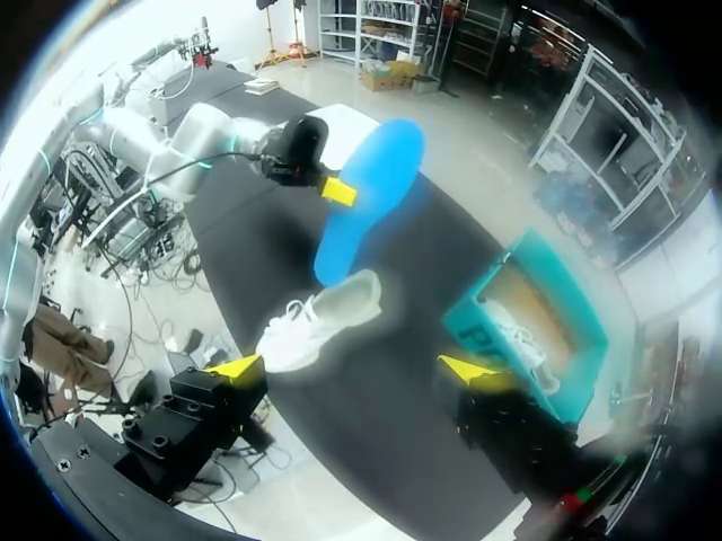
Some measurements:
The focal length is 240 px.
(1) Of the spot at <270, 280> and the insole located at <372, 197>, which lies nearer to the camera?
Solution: the insole located at <372, 197>
